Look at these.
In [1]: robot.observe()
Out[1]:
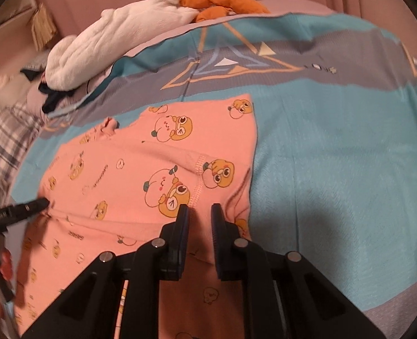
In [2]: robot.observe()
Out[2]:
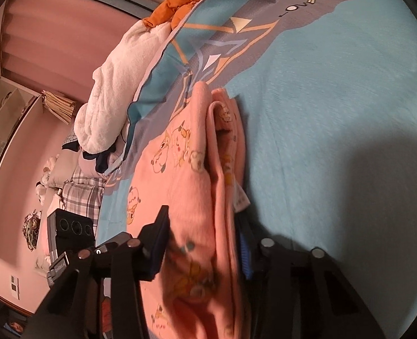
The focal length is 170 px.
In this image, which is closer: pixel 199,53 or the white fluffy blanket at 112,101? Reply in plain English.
It looks like pixel 199,53 is nearer.

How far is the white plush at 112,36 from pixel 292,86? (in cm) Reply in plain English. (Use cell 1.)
approx 44.3 centimeters

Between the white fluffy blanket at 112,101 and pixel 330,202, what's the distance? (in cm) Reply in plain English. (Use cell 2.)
Approximately 52.3 centimeters.

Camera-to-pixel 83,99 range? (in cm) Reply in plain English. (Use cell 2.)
Approximately 119.5 centimeters.

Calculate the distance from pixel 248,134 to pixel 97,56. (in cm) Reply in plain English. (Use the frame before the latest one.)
About 45.7 centimeters.

